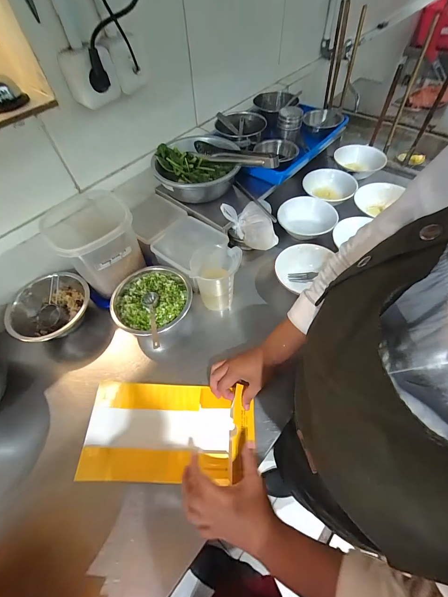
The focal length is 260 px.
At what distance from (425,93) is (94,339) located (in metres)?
1.513

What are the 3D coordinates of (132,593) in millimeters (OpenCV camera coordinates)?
(-126, 406, 365)

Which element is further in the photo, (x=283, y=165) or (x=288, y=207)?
(x=288, y=207)

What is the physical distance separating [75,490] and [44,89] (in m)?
0.746

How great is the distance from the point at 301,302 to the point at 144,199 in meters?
0.531

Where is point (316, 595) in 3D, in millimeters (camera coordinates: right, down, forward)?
(96, 308, 277)

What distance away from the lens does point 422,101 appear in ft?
3.496

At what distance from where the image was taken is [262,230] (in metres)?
0.642

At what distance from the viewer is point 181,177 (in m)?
0.647

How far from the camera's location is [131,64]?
1.661 feet

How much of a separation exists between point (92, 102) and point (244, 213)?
379mm

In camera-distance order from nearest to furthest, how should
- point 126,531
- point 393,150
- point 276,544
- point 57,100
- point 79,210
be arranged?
1. point 276,544
2. point 126,531
3. point 57,100
4. point 79,210
5. point 393,150

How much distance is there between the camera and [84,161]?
0.637 m

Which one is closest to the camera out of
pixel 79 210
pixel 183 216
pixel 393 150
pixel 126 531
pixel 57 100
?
pixel 126 531

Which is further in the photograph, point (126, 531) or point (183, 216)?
point (183, 216)

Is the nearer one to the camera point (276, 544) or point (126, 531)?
point (276, 544)

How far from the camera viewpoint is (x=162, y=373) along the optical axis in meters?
0.539

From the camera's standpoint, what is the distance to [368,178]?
2.758 ft

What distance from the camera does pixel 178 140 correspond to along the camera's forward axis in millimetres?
684

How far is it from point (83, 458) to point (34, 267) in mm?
410

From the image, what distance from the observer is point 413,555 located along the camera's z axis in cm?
16.9

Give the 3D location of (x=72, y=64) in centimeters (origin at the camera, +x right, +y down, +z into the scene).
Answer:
(-27.8, -42.9, 47.0)

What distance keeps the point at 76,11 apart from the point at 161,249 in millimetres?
441
